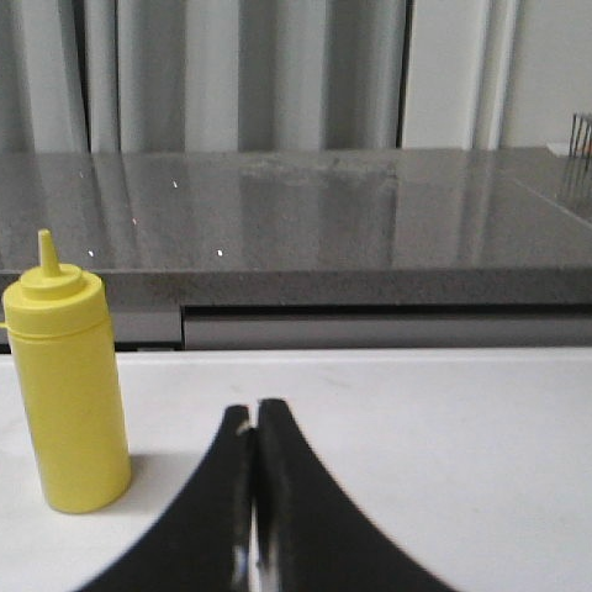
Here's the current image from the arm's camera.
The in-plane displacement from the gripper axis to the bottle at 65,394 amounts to 12.4 cm left and 13.0 cm down.
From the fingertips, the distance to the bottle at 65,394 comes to 29.6 cm.
